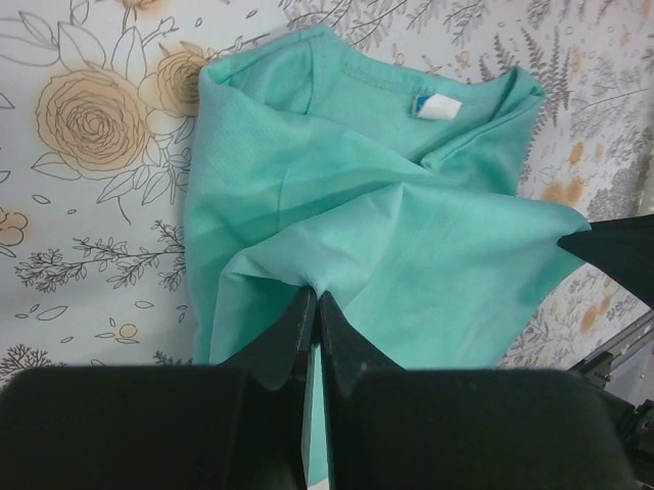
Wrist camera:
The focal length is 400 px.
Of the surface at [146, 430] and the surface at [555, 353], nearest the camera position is the surface at [146, 430].
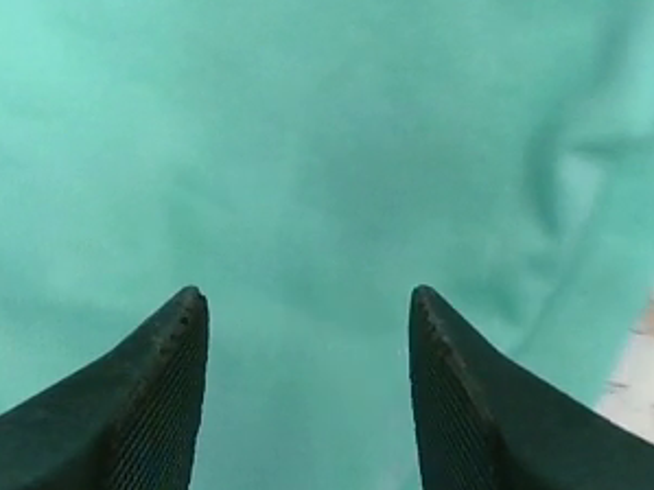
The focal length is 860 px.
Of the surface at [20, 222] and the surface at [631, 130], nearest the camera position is the surface at [631, 130].
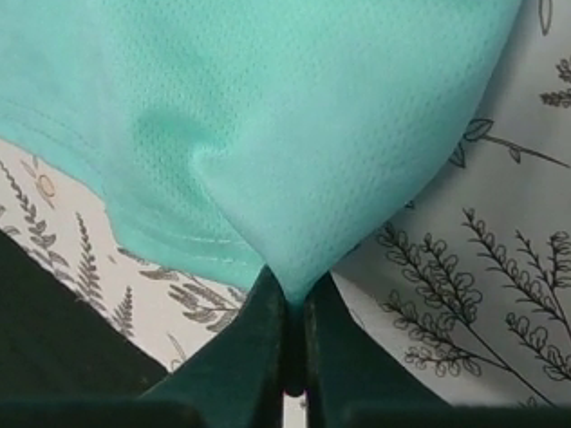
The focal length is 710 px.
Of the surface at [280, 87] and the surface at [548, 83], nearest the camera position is the surface at [548, 83].
